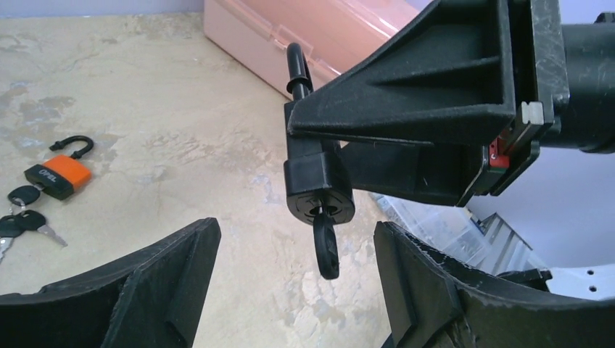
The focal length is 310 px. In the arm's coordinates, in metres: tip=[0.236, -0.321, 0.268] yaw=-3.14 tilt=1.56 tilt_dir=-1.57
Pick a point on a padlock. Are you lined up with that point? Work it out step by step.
Padlock: at (60, 174)
Where the gripper would land if lowered straight down: (296, 227)
Gap right in the picture ~ -0.204 m
Gap up in the picture ~ 0.147 m
Picture right, in the arm's axes = (cos(yaw), sin(yaw)) = (cos(-3.14), sin(-3.14)) = (-1.000, -0.002)
Picture up, in the arm's axes = (-sin(yaw), cos(yaw)) = (0.002, -1.000)
Move = gap right * picture right + gap up * picture up = -0.204 * (-1.000, -0.002) + 0.147 * (0.002, -1.000) = (0.204, -0.147) m
New position = tip + move = (0.236, -0.321) + (0.204, -0.147) = (0.440, -0.468) m
Length of the move = sqrt(0.204**2 + (-0.147)**2) = 0.251 m
Lined up (within 0.02 m)? 0.251 >= 0.02, so no
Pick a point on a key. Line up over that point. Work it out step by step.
Key: at (30, 220)
Where the gripper would land if lowered straight down: (296, 227)
Gap right in the picture ~ -0.209 m
Gap up in the picture ~ 0.095 m
Picture right, in the arm's axes = (cos(yaw), sin(yaw)) = (cos(-3.14), sin(-3.14)) = (-1.000, -0.002)
Picture up, in the arm's axes = (-sin(yaw), cos(yaw)) = (0.002, -1.000)
Move = gap right * picture right + gap up * picture up = -0.209 * (-1.000, -0.002) + 0.095 * (0.002, -1.000) = (0.209, -0.095) m
New position = tip + move = (0.236, -0.321) + (0.209, -0.095) = (0.445, -0.416) m
Length of the move = sqrt(0.209**2 + (-0.095)**2) = 0.230 m
Lined up before the move (within 0.02 m)? 0.230 >= 0.02, so no
